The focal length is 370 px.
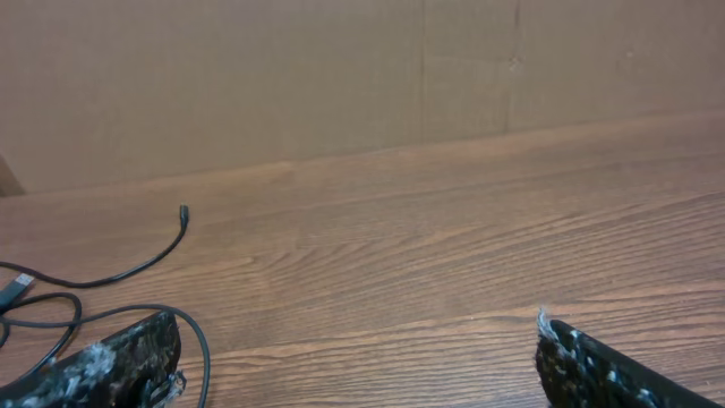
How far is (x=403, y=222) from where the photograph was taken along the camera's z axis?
1.412 feet

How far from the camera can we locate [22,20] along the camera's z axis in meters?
0.49

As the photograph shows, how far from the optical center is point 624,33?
0.57 metres

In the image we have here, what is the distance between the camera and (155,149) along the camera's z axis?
0.59 metres

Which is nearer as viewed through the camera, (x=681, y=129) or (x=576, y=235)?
(x=576, y=235)

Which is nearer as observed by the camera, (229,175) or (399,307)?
(399,307)

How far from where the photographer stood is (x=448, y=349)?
28.0 cm

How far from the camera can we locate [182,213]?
480mm

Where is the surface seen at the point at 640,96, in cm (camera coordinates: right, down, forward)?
(47.8, -18.6, 62.8)

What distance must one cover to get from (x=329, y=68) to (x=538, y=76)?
33.9 cm

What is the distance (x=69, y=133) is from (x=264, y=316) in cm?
48.7

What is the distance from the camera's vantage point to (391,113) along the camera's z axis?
0.60m

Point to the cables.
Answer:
(126, 275)

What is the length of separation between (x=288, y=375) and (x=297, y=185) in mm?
309

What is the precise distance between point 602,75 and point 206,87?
0.64 meters

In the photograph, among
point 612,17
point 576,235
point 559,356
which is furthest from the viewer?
point 612,17

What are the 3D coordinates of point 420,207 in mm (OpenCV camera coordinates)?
(70, 4, 454)

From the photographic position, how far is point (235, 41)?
1.722 feet
